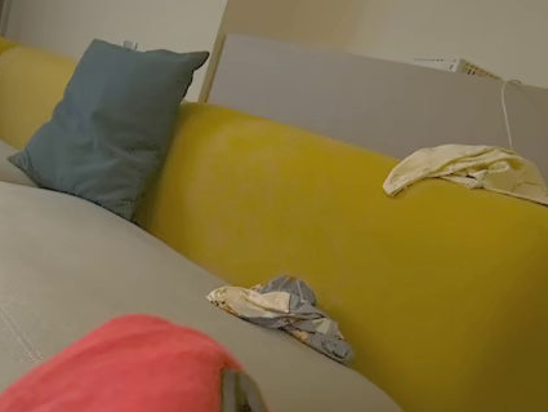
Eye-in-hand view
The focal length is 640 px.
Between point (322, 339) and point (310, 128), how far is it?
1) 258 cm
2) 139 cm
3) 75 cm
3
Looking at this photo, what's the depth of point (322, 339)?
1) 97 cm
2) 45 cm
1
depth of point (43, 147)
1) 311 cm
2) 82 cm
3) 160 cm
4) 42 cm
3
camera to point (117, 176) distance pls
1) 68 cm
2) 146 cm
3) 684 cm
4) 316 cm
2
